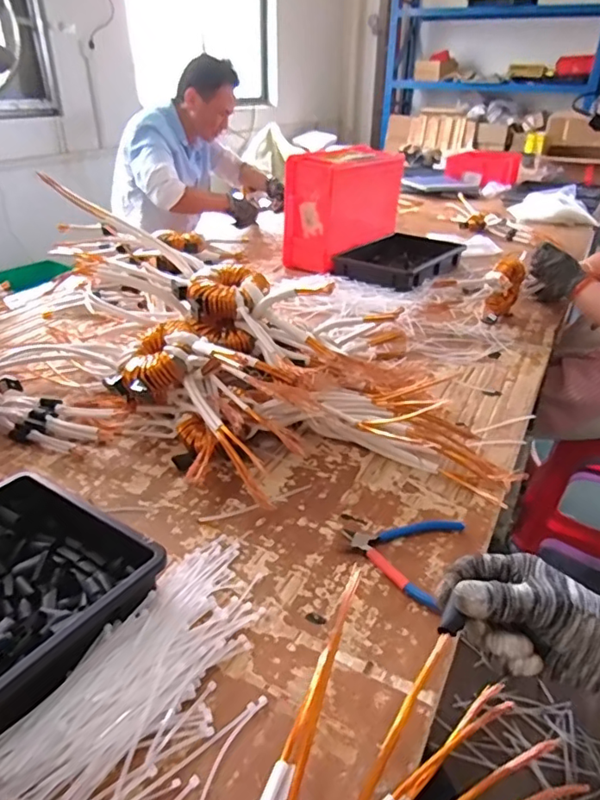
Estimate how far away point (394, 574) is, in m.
0.625
